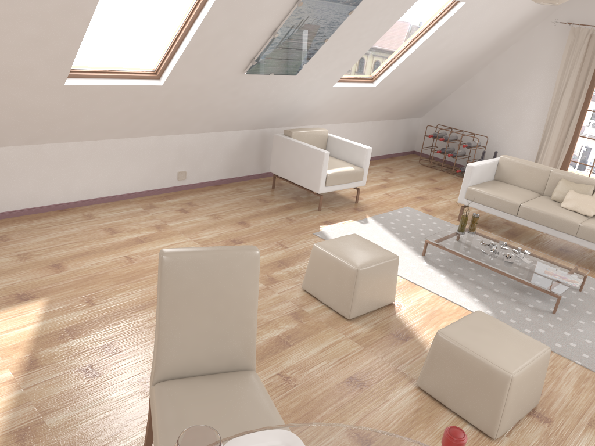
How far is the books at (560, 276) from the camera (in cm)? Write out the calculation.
Endpoints: (544, 271), (581, 283)
Real span ≈ 30.9 cm
Span in the image = √((581 - 544)² + (283 - 271)²) = 39 px
Focal length ≈ 520 px
Depth = focal length × real span / span in the image = 520 × 30.9 / 39 = 412.0 cm
